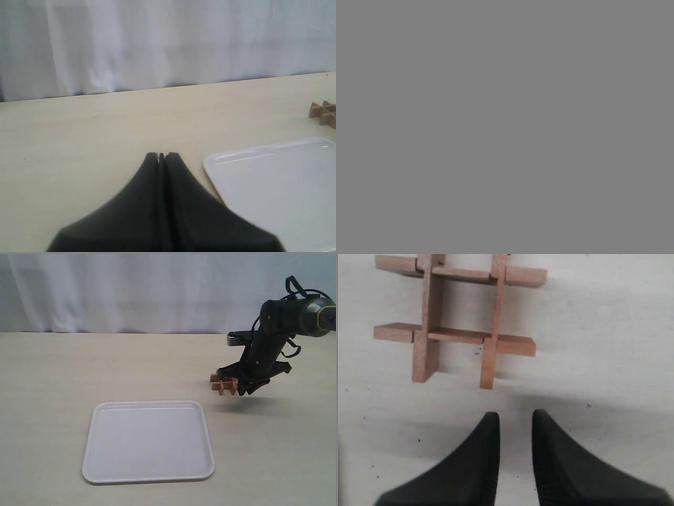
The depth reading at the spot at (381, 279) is 13.9 centimeters.
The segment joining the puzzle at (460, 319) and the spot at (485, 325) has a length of 1.5 centimeters.
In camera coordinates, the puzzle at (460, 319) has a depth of 14.3 centimeters.
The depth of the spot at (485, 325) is 14.4 centimeters.
